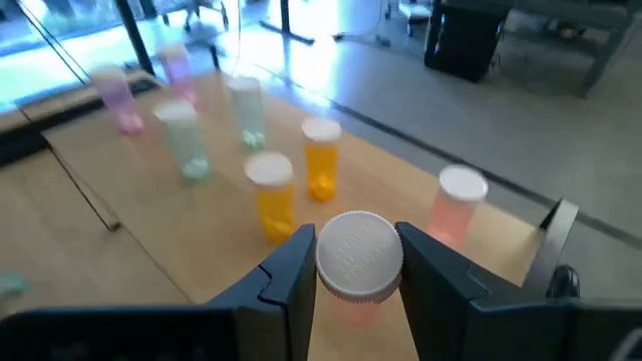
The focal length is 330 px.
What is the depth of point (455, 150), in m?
1.870
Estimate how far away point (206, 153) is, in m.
0.264
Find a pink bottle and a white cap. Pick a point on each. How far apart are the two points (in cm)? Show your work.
Pink bottle: at (107, 76), depth ≈ 27.7 cm
White cap: at (359, 251), depth ≈ 9.4 cm
Difference across the image ≈ 22.7 cm
Depth difference = 27.7 − 9.4 = 18.3 cm
Total distance = √(difference across the image² + depth difference²) = √(22.7² + 18.3²) = 29.2 cm
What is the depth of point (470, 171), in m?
0.187
